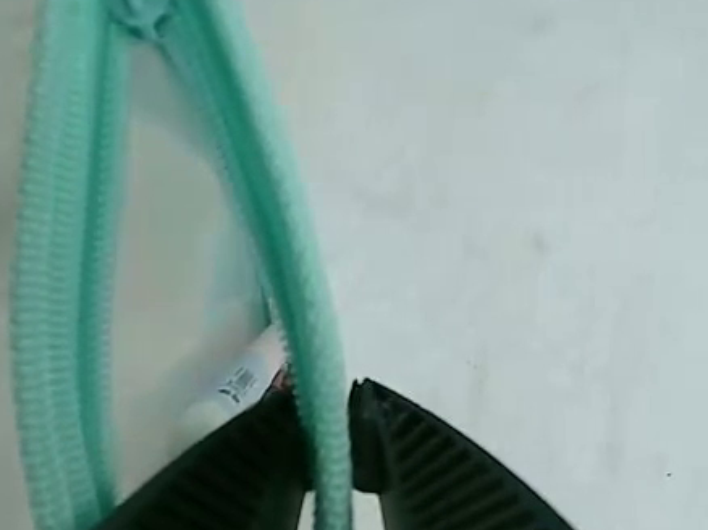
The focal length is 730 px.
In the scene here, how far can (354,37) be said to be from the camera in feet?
1.03

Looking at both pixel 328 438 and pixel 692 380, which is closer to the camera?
pixel 328 438

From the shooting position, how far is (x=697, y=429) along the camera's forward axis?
30.6 cm

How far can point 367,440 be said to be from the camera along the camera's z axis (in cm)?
12.1

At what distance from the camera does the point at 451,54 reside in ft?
1.03

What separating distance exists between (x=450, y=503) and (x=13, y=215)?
249 millimetres

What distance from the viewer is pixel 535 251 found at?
30.9cm

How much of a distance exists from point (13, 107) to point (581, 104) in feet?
0.77

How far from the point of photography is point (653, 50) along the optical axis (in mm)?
323

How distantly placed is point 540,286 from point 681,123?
3.89 inches

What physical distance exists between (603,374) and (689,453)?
0.05m

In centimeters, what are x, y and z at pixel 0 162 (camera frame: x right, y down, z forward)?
(-13.8, -4.0, 29.6)

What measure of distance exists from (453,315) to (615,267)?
0.245 ft

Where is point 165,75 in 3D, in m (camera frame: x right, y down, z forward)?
(-0.075, -0.076, 0.300)

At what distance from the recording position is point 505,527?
0.09 metres

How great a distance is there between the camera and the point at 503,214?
0.31 m

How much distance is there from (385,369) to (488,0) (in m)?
0.17

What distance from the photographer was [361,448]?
4.83 inches

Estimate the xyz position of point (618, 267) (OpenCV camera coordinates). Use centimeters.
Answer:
(11.5, 0.1, 31.1)

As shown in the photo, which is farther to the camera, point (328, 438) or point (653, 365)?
point (653, 365)

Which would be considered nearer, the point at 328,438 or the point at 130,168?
the point at 328,438
